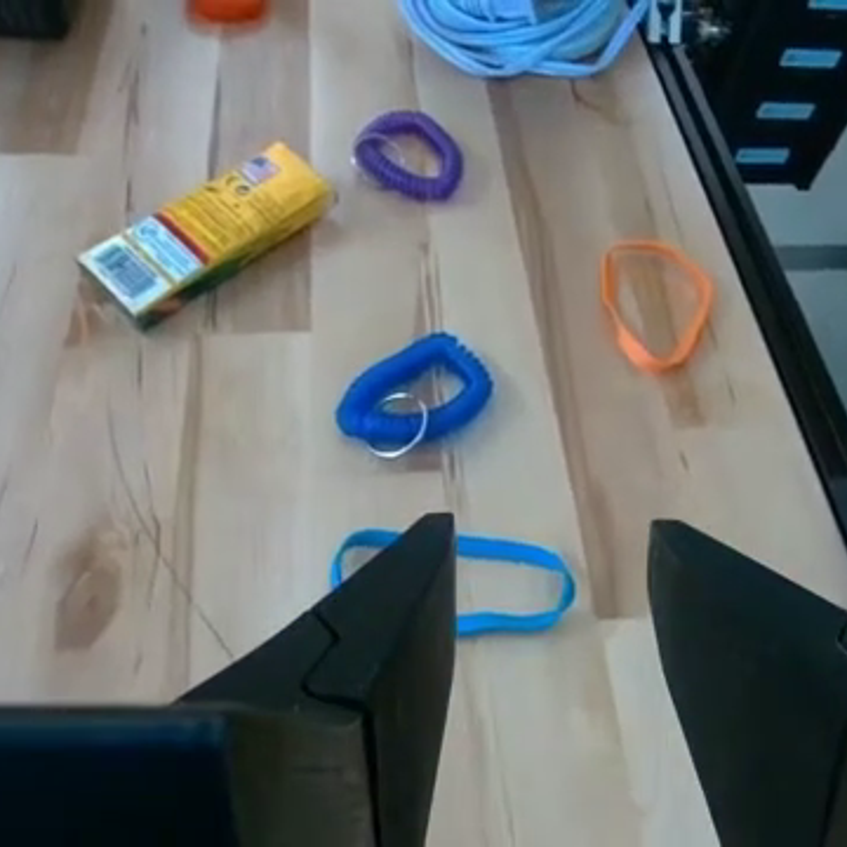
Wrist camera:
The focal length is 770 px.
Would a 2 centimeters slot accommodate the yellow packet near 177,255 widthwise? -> no
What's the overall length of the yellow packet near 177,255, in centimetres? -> 9.5 centimeters
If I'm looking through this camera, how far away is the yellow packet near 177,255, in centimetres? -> 28.6 centimeters
